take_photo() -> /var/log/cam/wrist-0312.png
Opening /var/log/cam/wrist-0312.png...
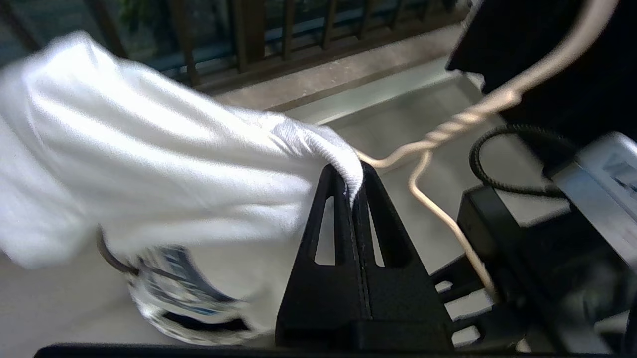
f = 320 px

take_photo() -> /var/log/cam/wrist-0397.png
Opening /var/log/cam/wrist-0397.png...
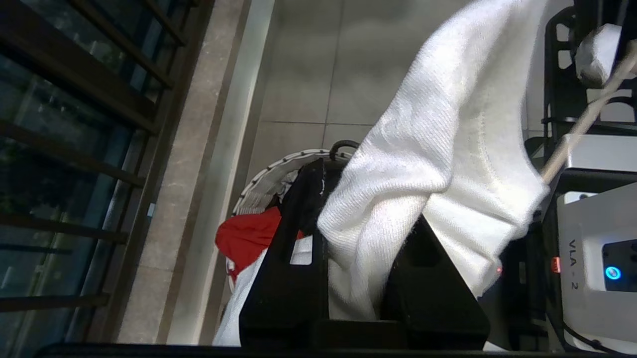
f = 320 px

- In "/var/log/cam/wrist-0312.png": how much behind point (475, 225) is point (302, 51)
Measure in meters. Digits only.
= 0.708
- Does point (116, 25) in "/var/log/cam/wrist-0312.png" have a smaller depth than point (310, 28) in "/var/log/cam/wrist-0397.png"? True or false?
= true
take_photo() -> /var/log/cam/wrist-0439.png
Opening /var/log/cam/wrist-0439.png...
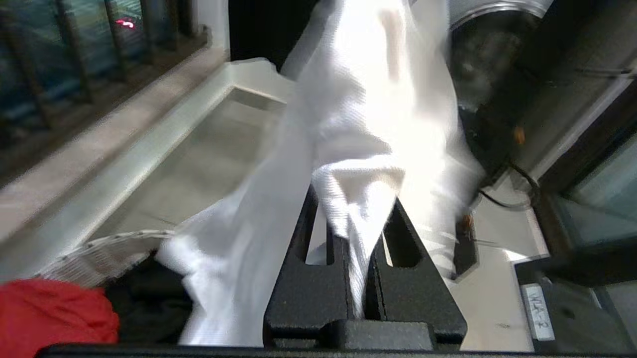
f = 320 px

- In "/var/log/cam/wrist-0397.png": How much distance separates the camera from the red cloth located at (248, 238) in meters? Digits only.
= 0.618
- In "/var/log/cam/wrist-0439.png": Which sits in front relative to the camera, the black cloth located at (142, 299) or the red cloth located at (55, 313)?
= red cloth
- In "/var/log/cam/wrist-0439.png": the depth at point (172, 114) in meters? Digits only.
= 1.108
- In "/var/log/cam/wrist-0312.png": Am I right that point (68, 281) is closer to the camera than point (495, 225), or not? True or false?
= false
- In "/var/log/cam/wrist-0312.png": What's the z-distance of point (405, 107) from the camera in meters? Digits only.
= 1.349
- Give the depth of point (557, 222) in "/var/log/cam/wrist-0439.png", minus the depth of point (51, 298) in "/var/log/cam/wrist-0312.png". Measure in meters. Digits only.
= 0.515
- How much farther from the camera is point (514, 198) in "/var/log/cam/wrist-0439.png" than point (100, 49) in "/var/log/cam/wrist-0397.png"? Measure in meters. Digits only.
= 0.873
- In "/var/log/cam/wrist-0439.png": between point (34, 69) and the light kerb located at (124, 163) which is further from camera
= light kerb located at (124, 163)
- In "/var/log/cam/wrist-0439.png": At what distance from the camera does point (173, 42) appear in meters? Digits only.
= 1.120
